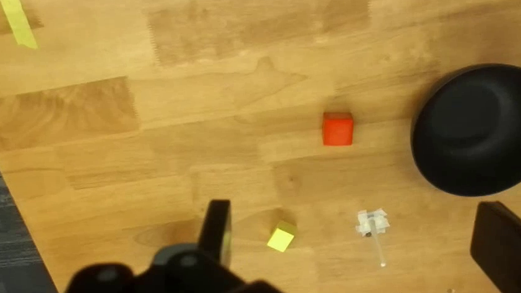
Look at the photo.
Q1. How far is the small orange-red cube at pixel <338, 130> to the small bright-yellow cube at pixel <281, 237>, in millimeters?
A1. Best guess: 187 mm.

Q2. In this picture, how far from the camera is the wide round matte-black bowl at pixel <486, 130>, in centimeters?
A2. Its depth is about 60.4 cm.

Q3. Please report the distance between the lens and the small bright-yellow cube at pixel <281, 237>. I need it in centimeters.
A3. Roughly 66.7 cm from the viewpoint.

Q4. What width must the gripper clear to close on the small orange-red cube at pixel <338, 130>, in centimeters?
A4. Somewhere near 4.0 cm.

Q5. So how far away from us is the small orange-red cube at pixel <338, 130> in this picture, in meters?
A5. 0.583 m from the camera.

